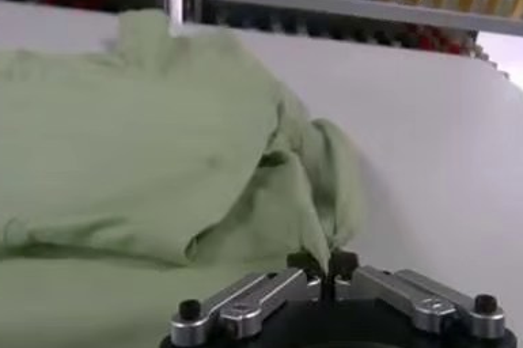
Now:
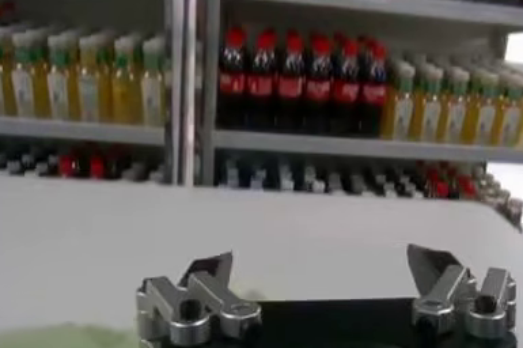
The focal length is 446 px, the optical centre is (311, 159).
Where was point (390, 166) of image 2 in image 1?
[382, 30]
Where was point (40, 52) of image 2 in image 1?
out of view
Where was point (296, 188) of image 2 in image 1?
hidden
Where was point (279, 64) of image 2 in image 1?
out of view
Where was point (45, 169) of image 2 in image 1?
hidden
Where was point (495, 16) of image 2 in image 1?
out of view
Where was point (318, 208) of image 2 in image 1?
[327, 52]
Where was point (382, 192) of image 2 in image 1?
hidden
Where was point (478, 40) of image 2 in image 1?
out of view
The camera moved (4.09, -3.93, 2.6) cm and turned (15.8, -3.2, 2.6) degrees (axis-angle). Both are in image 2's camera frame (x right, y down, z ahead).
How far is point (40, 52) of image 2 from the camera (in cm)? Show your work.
Match in image 1: out of view, so can't triangulate
Depth ≈ 105.4 cm
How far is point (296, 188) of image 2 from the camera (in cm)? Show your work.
Match in image 1: hidden, so can't triangulate
Depth ≈ 121.2 cm
